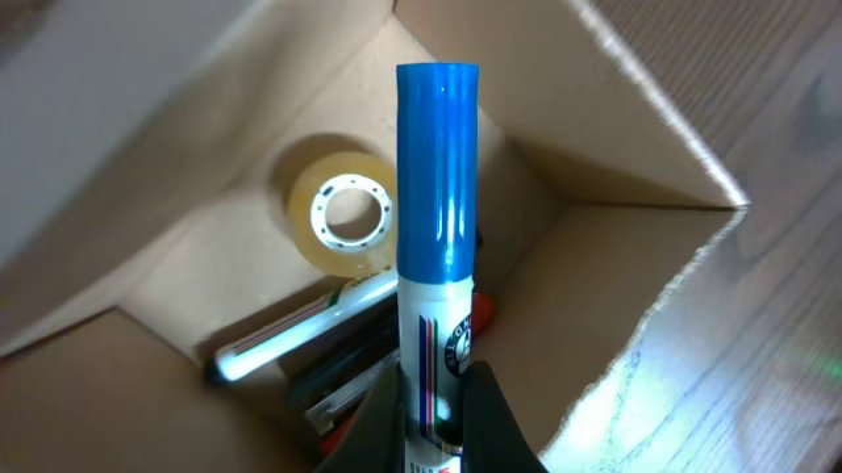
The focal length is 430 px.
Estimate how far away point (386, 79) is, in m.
0.197
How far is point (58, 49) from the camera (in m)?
0.155
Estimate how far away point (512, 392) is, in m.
0.156
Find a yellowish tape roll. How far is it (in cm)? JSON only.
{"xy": [349, 256], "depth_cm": 18.7}
